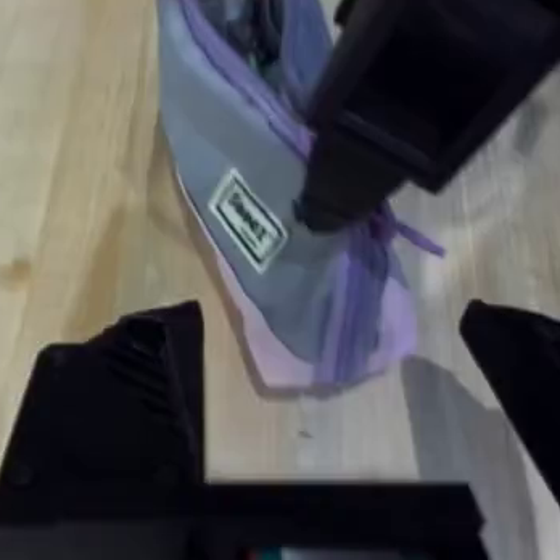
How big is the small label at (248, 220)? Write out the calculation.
Real span: about 3.7 cm
Endpoints: (220, 183), (275, 255)
Span in the image = sqrt((275 - 220)^2 + (255 - 183)^2) = 91 px
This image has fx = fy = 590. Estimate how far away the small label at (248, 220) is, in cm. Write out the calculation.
Distance from the camera = focal length * real span / span in the image = 590 * 3.7 / 91 = 24.0 cm
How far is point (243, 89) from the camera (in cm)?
20.5
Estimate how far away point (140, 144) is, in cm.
34.1
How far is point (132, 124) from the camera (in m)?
0.347
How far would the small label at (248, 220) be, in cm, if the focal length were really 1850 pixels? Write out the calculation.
Distance from the camera = focal length * real span / span in the image = 1850 * 3.7 / 91 = 75.2 cm
